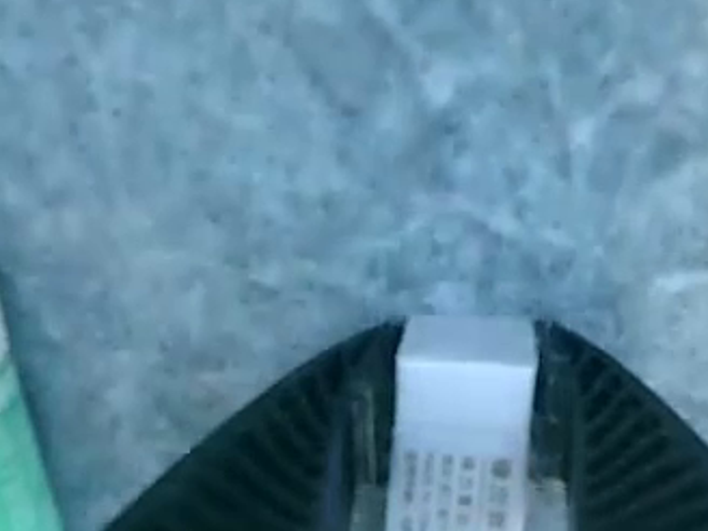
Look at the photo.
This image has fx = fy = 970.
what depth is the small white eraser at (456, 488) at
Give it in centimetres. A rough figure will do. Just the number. 11
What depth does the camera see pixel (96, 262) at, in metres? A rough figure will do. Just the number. 0.12
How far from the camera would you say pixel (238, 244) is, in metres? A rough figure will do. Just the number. 0.11
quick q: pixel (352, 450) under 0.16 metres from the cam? Yes
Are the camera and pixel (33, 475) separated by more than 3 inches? Yes
